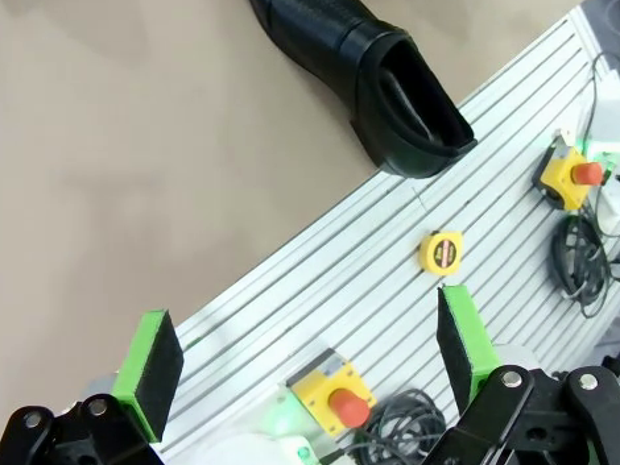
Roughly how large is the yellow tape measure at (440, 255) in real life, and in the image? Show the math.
Actual size: about 5.7 cm
Endpoints: (440, 232), (440, 274)
Size in the image = 274 - 232 = 42 px
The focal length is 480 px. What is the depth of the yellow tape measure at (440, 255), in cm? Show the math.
Distance = focal length * actual size / size in the image = 480 * 5.7 / 42 = 65.1 cm
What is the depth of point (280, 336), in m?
0.566
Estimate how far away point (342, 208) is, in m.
0.597
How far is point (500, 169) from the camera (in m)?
0.687
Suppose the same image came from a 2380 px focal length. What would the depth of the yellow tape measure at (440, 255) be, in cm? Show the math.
Distance = focal length * actual size / size in the image = 2380 * 5.7 / 42 = 323.0 cm
